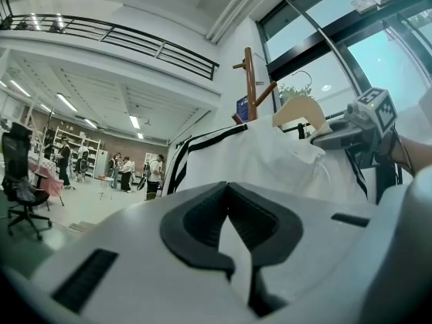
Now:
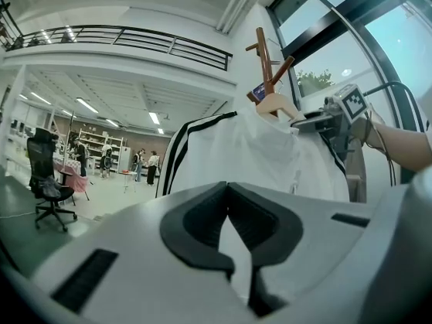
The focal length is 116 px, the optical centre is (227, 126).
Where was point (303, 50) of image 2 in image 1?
[287, 66]
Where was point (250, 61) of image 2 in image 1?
[235, 73]
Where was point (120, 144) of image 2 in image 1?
[97, 146]
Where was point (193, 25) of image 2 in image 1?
[183, 31]
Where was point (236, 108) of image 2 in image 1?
[219, 118]
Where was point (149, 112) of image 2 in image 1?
[130, 115]
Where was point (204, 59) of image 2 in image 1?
[190, 66]
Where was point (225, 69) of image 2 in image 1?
[210, 78]
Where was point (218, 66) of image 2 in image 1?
[204, 74]
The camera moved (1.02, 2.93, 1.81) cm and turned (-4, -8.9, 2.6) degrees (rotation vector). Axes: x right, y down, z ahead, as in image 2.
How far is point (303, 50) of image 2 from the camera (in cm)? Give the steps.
In image 1: (287, 66)
Lens distortion: too large to triangulate
Depth by eye ≈ 126.9 cm
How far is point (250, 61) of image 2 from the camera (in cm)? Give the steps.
In image 1: (235, 73)
Lens distortion: too large to triangulate
Depth by eye ≈ 191.3 cm
